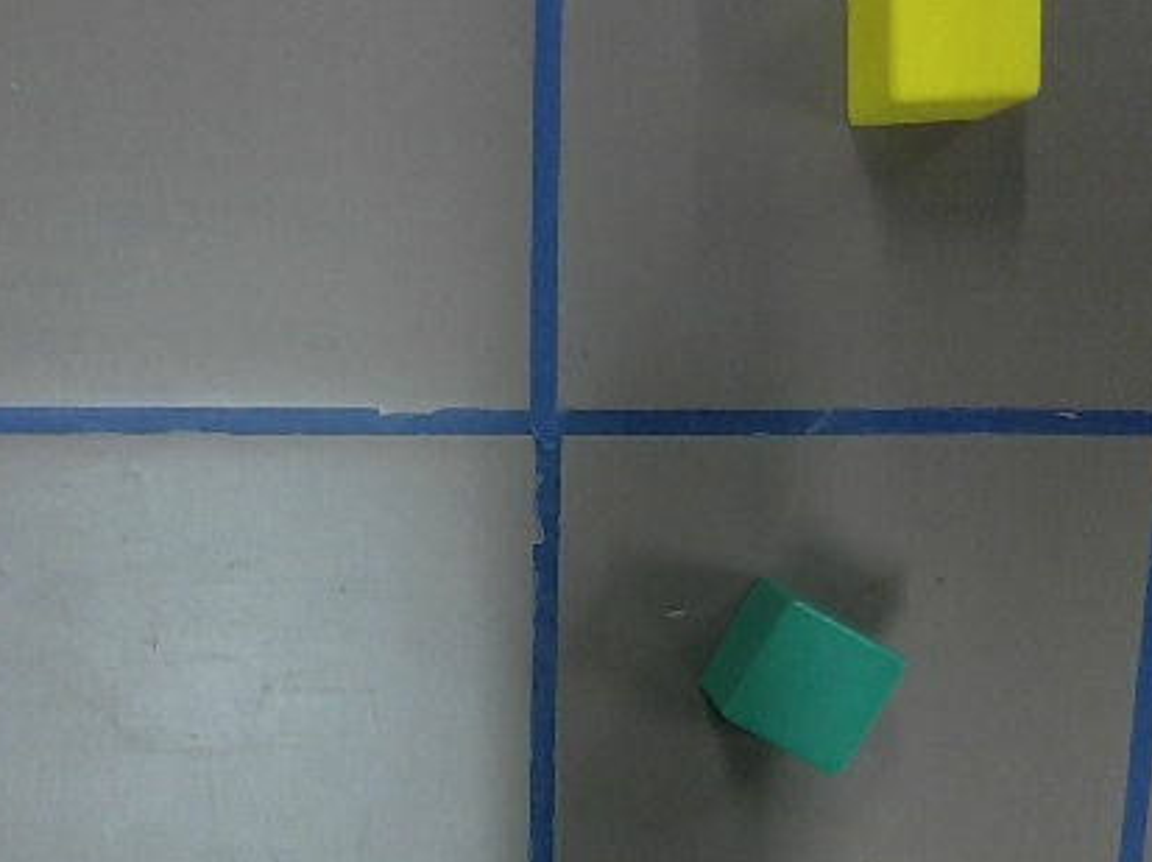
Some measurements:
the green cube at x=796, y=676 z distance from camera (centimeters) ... 45
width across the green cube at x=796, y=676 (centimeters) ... 6
